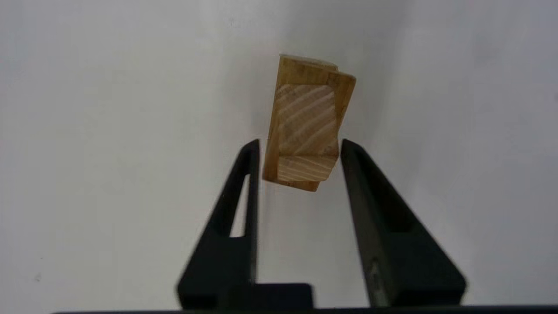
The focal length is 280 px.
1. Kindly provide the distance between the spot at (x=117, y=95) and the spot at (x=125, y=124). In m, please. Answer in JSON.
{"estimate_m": 0.018}
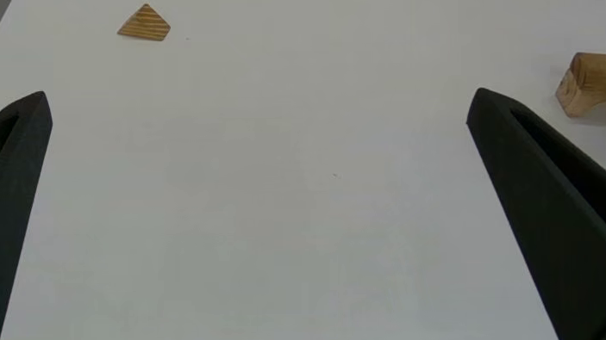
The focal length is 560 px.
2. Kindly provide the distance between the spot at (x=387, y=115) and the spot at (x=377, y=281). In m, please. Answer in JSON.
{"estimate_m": 0.156}
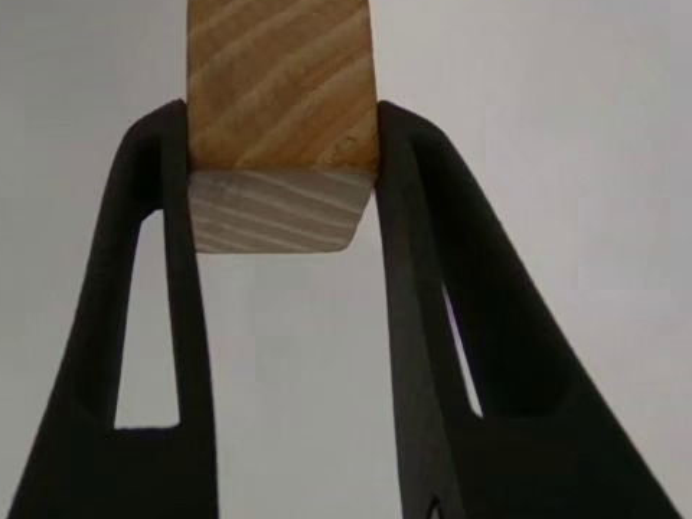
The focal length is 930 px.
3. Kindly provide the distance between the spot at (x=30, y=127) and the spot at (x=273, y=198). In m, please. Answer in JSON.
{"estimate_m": 0.129}
